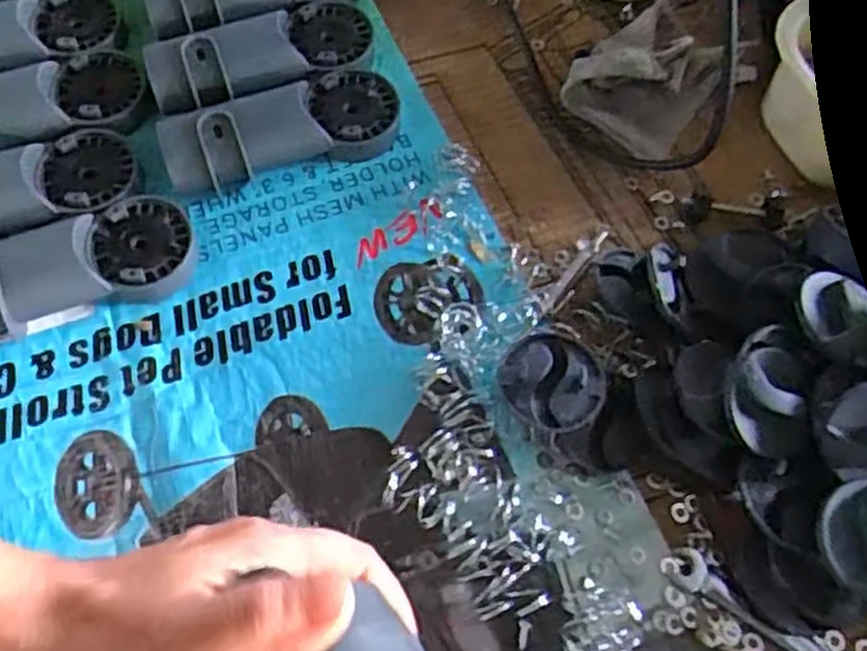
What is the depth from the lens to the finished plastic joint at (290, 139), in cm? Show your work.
Edge pixels: (162, 159), (401, 105)
Actual span across the line of sight ≈ 16.7 cm
Span in the image = √((401 - 162)² + (159 - 105)²) = 245 px
Focal length ≈ 800 px
Depth = focal length × actual span / span in the image = 800 × 16.7 / 245 = 54.5 cm
